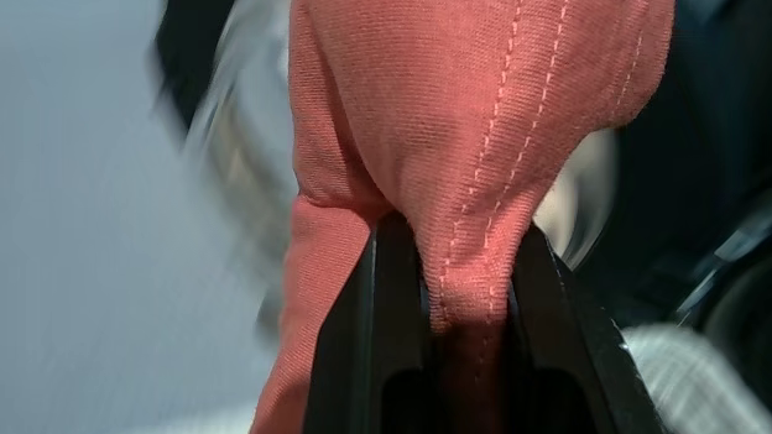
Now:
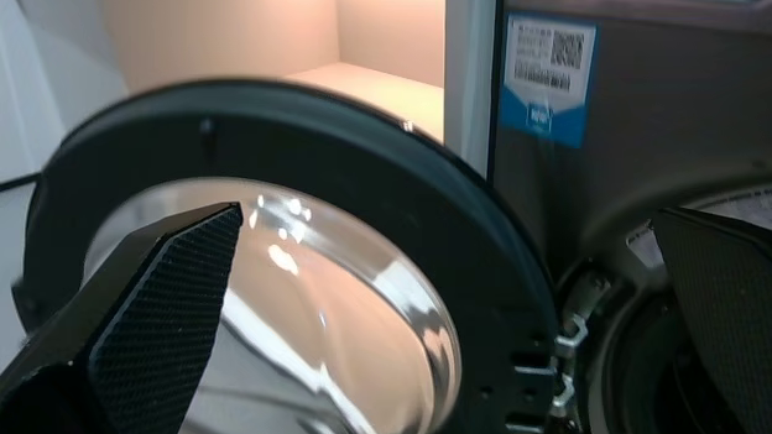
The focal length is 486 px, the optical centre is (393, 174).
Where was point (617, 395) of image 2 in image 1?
[760, 313]
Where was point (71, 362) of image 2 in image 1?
on the gripper
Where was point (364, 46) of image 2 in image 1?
out of view
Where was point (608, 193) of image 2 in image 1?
out of view
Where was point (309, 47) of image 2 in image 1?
out of view
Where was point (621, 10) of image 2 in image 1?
out of view
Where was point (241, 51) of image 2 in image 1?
out of view
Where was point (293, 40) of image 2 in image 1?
out of view
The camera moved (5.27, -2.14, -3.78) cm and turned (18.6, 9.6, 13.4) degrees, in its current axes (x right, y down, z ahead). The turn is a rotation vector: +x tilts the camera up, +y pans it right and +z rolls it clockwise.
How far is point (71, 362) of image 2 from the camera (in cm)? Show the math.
In image 1: it moves with the camera, so can't triangulate
Depth ≈ 5.8 cm
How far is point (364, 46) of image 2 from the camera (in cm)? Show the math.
In image 1: out of view, so can't triangulate
Depth ≈ 112.5 cm
